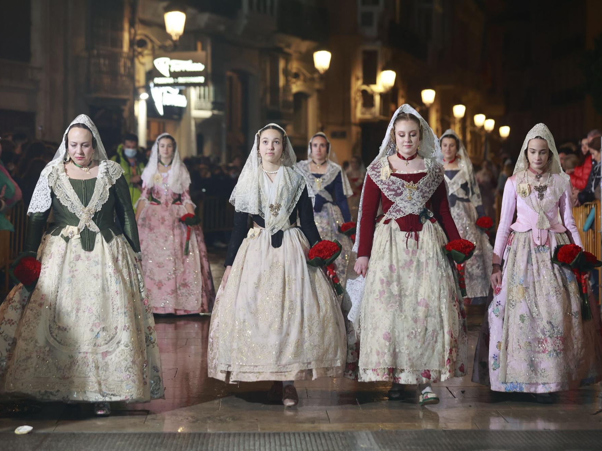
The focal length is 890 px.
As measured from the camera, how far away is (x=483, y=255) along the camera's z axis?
9.73m

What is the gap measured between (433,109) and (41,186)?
93.5 feet

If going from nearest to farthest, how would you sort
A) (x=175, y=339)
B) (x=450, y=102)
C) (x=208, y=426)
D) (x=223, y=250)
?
(x=208, y=426), (x=175, y=339), (x=223, y=250), (x=450, y=102)

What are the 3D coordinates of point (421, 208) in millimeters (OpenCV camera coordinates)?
(761, -109, 5579)

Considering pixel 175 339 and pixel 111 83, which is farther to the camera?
pixel 111 83

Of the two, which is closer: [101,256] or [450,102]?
[101,256]

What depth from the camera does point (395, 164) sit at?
18.7 ft

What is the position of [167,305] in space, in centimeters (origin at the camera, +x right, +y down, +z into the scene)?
(-142, 85, 947)

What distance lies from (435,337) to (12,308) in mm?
2577

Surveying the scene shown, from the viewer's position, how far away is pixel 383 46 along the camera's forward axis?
88.9 feet

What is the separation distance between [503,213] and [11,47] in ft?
44.1

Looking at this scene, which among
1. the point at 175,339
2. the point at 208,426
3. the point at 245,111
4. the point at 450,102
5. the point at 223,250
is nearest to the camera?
the point at 208,426

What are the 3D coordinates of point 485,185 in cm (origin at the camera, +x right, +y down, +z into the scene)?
(372, -81, 1781)

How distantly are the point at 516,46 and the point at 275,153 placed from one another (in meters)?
37.0

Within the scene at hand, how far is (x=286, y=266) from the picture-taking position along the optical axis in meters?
5.48

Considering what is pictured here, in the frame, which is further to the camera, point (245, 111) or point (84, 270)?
point (245, 111)

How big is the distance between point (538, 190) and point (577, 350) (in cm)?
106

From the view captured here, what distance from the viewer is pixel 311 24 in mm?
25514

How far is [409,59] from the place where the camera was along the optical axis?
29684 millimetres

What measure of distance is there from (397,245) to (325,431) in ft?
4.20

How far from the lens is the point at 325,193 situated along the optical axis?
958 cm

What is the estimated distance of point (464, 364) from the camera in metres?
5.49

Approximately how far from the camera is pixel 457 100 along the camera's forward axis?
34.8 meters
